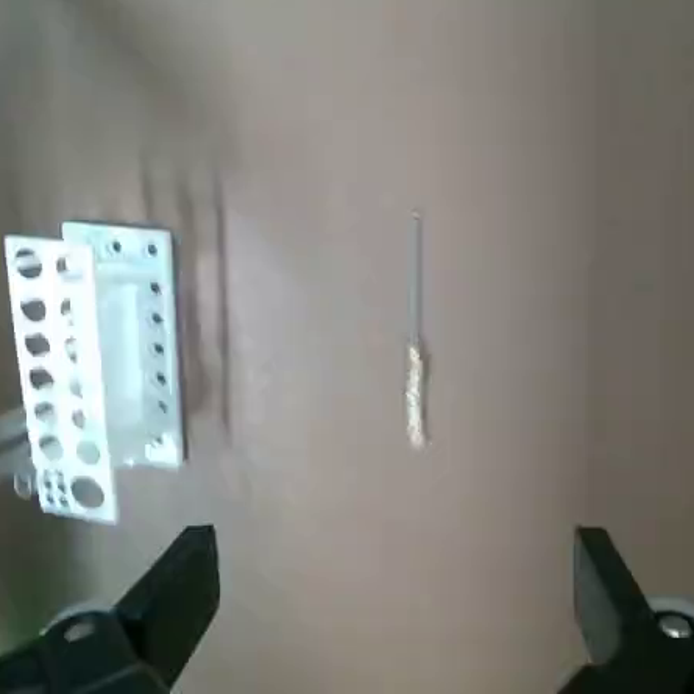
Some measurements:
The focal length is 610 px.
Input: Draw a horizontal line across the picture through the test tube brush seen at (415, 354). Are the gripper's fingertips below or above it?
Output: below
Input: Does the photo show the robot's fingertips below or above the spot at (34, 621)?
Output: above
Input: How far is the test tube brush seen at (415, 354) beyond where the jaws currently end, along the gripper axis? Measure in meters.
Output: 0.338 meters
